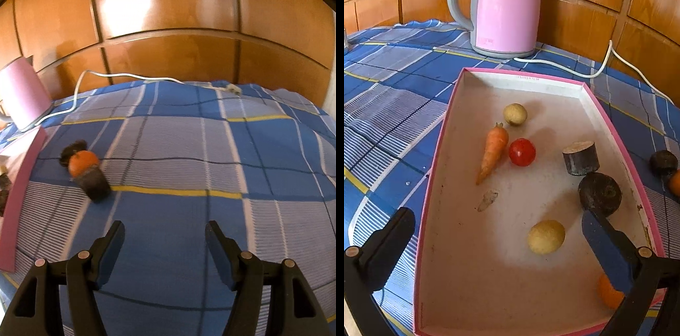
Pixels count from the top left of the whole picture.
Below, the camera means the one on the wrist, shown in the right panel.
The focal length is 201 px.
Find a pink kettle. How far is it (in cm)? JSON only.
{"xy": [504, 3], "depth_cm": 29.8}
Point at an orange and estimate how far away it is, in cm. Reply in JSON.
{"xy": [609, 292], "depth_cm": 9.6}
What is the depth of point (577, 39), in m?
0.449
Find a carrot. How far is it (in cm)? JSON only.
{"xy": [493, 151], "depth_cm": 18.5}
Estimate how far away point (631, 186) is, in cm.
16.7
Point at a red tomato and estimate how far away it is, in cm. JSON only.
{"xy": [521, 152], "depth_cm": 18.1}
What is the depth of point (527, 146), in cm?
18.3
